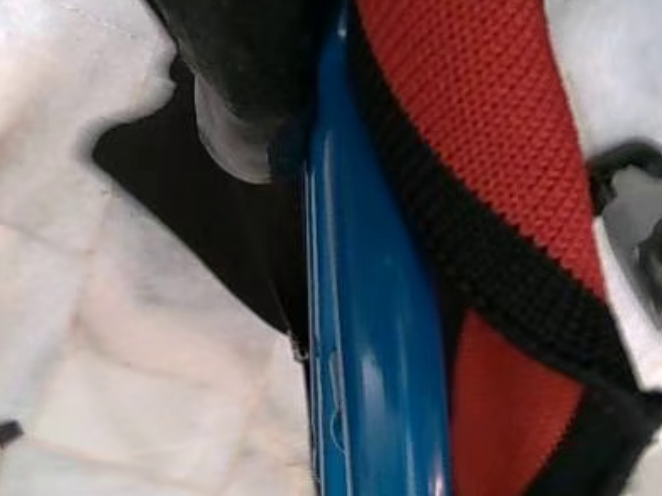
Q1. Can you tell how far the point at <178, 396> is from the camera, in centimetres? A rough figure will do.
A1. 88 cm.

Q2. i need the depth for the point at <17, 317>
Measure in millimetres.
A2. 855 mm.

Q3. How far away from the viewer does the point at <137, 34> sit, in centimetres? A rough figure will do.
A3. 76 cm.

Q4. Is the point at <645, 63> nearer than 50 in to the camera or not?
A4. Yes.

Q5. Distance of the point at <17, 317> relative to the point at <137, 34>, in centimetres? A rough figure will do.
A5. 40 cm.

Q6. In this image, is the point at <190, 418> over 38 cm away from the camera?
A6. Yes.

